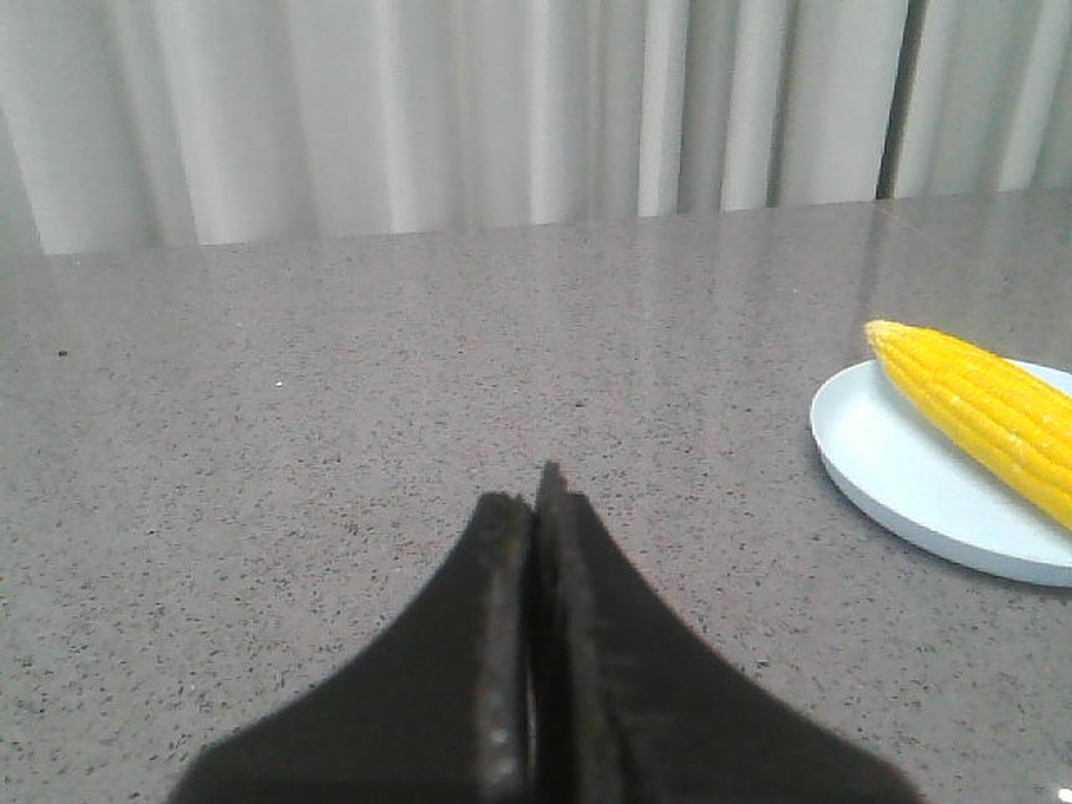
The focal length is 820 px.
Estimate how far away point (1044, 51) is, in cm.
78.1
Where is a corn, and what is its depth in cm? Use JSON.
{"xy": [1010, 419], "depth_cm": 38.3}
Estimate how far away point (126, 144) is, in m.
0.72
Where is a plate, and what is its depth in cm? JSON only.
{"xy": [901, 473], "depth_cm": 41.1}
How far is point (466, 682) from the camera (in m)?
0.07
